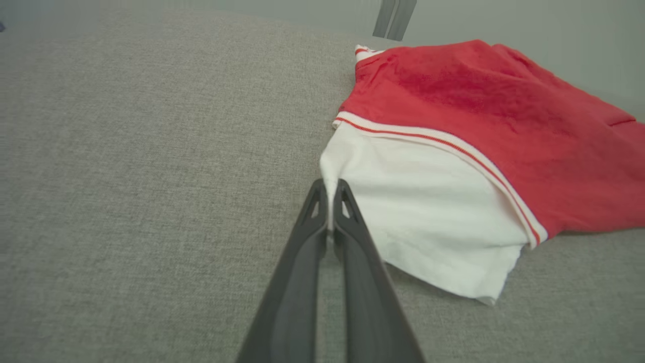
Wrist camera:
Which sits closer to the camera, the spot at pixel (x=530, y=276) or the spot at pixel (x=352, y=70), in this frame? Answer in a sentence. The spot at pixel (x=530, y=276) is closest.
Could you figure out which of the spot at pixel (x=288, y=189) and the spot at pixel (x=523, y=48) is farther away? Answer in a sentence. The spot at pixel (x=523, y=48) is further away.
Tell me the depth offset from the spot at pixel (x=137, y=38) to the spot at pixel (x=566, y=72). Roughly is fine. Tell me briefly. About 0.45 meters.
Depth estimate for the spot at pixel (x=541, y=326), please. Roughly is fine. Tell me briefly. Looks like 0.13 meters.
How far do you reckon the spot at pixel (x=523, y=48) is from the spot at pixel (x=566, y=72)? Roughly is fine. Tell me briefly. Around 0.18 meters, point to point.
